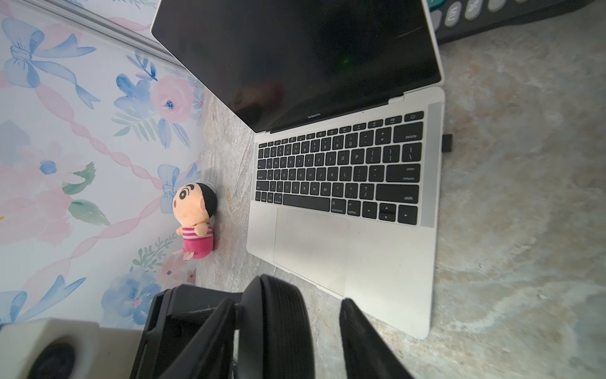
Q: hmm, the laptop at <390, 262>... left of my hand or right?
[a] right
[b] left
A: a
Q: In the direction the gripper is pointing, how far off is the laptop at <390, 262>?
[a] 6.4 cm
[b] 26.9 cm
[c] 16.6 cm
[d] 10.3 cm
A: d
